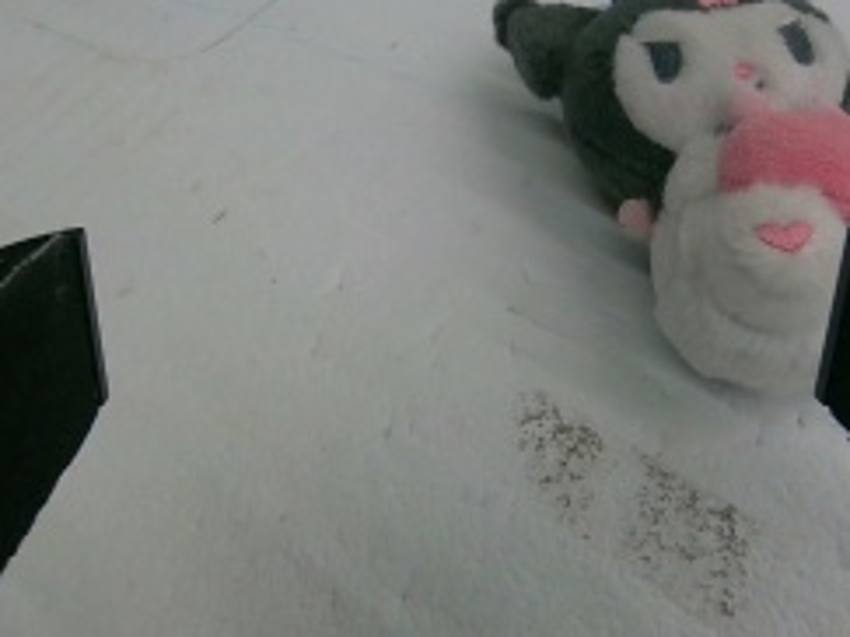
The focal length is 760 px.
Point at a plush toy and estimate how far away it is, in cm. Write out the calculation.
Location: (701, 71)
Edges: (621, 221), (844, 46)
Size in pixels = sqrt((844 - 621)**2 + (221 - 46)**2) = 283 px
Physical size ~ 6.0 cm
Distance = focal length * physical size / size in pixels = 760 * 6.0 / 283 = 16.1 cm
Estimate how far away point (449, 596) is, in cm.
14.2
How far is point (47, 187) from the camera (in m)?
0.23
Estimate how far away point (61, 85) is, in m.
0.26
